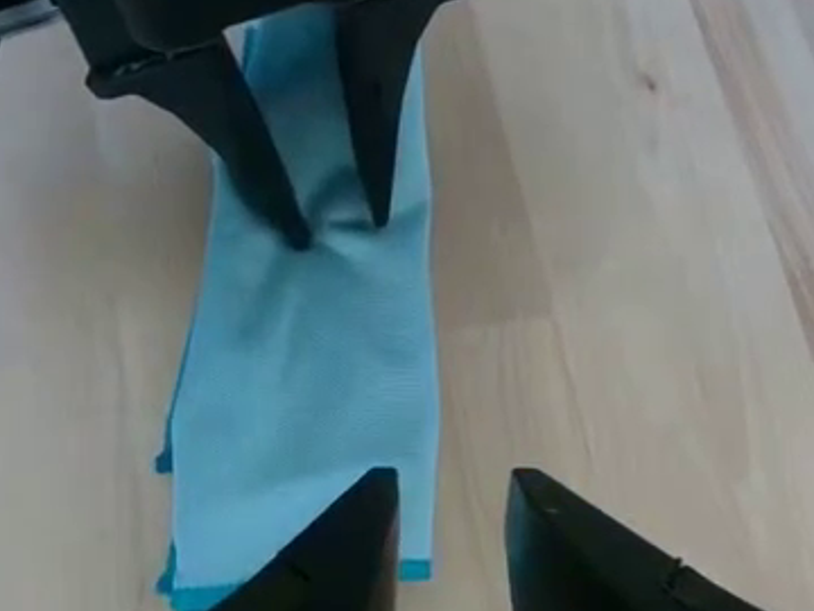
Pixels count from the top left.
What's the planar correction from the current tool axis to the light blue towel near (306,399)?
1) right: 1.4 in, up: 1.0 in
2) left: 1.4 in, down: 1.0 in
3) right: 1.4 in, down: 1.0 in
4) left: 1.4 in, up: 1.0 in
2
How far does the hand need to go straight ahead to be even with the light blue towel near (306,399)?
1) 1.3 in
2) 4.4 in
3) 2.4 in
2
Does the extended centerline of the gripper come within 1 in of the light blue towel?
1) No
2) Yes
1
